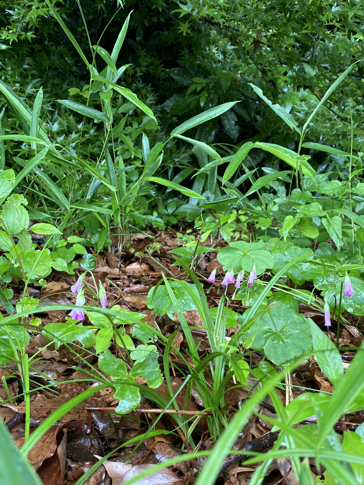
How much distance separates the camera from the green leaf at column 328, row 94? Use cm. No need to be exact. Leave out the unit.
48
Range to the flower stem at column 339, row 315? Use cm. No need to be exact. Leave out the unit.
42
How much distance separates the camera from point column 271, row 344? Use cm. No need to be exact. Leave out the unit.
34
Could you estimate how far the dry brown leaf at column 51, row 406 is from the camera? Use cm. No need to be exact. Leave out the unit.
36
